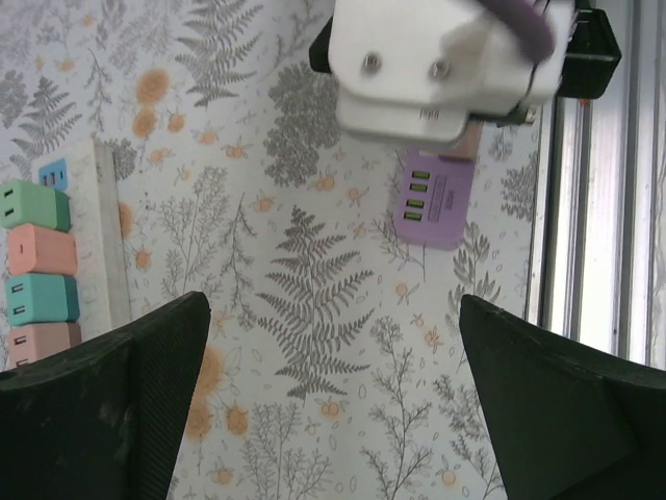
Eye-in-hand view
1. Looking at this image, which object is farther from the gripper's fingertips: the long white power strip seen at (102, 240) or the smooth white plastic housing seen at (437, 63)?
The long white power strip.
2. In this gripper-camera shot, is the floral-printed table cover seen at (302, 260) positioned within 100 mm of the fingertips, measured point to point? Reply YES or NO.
NO.
